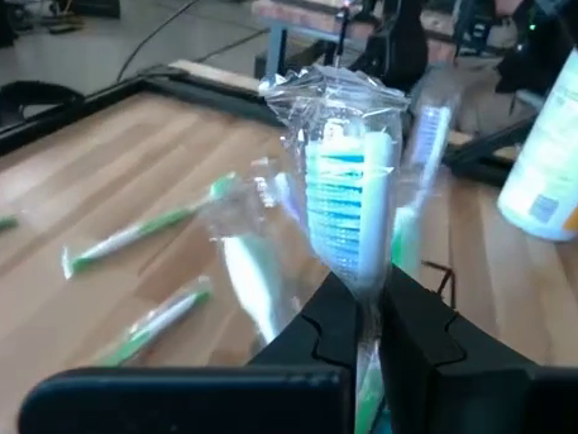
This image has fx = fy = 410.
Prompt: Which of the surface at [299, 267] and the surface at [98, 359] is the camera farther from?
(1) the surface at [98, 359]
(2) the surface at [299, 267]
Response: 2

Prompt: From where the camera sits, does the surface at [473, 330] lie nearer than the surface at [235, 356]?
(1) No
(2) Yes
Response: 2

Prompt: I'm checking: the surface at [311, 132] further than 0.2 m from the camera?
(1) Yes
(2) No
Response: 2

